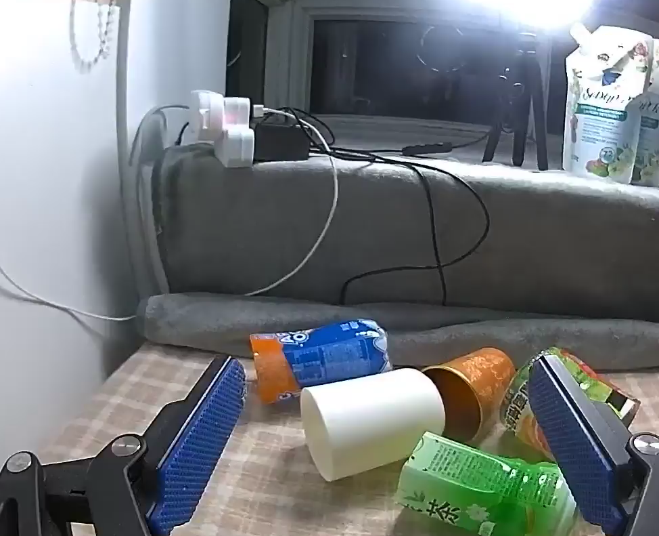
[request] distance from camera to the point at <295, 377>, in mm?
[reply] 349 millimeters
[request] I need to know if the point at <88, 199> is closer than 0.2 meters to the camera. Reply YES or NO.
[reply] NO
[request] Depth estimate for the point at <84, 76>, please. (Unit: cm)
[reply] 36.0 centimeters
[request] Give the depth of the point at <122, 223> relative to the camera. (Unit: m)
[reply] 0.481 meters
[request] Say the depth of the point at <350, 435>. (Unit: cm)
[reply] 26.5 centimeters
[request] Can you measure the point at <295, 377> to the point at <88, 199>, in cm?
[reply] 30.1 centimeters
